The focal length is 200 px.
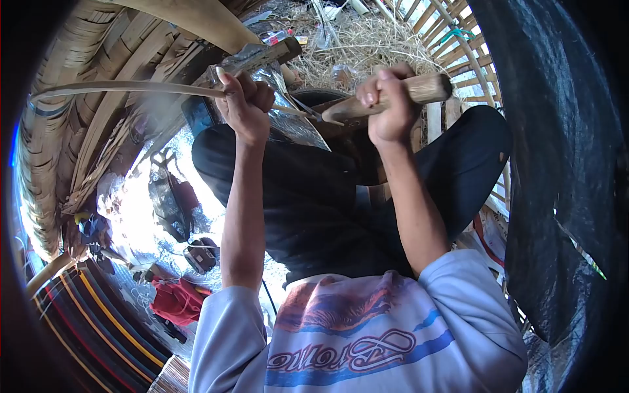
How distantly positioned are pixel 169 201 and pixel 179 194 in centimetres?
4.5

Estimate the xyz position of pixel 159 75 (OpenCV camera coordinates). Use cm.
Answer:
(-39.7, -28.7, 30.3)

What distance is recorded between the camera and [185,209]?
0.527m

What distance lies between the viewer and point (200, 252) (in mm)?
523

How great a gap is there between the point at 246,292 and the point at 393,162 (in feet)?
0.926

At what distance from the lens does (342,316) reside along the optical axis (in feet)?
0.775

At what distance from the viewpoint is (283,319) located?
0.782ft

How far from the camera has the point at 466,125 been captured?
0.865ft

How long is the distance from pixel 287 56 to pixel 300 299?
1.782ft

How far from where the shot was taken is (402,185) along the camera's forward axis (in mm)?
262

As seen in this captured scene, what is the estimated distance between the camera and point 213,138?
0.328m

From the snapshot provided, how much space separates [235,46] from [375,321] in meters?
0.587

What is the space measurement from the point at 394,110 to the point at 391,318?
0.247 metres

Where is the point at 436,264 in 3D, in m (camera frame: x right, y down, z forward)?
(0.183, 0.115, 0.269)

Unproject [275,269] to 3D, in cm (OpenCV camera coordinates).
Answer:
(-14.1, 22.9, 56.3)

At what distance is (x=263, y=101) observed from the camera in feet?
0.755

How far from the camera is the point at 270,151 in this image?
44.4 centimetres

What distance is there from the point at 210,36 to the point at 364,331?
0.567m
